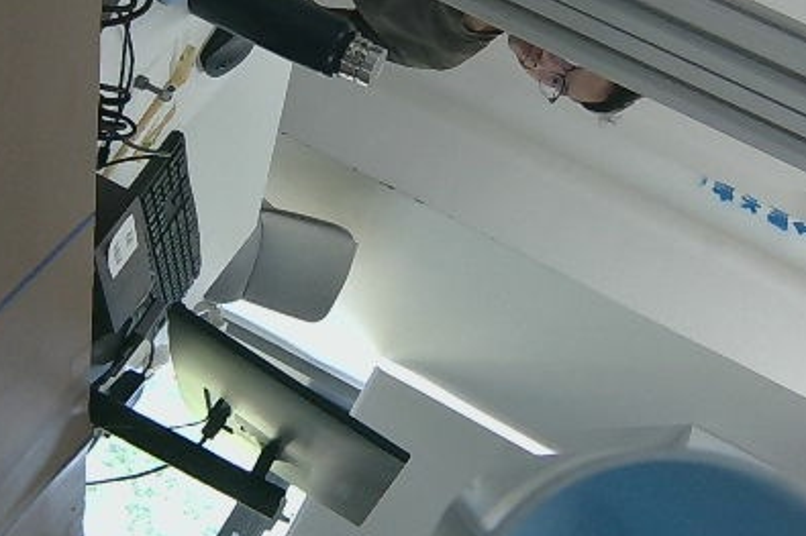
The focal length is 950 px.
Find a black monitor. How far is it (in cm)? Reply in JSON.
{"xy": [303, 435], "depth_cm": 113.5}
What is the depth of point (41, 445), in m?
0.987
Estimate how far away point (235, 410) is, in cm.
121.9
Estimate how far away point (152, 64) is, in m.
1.057
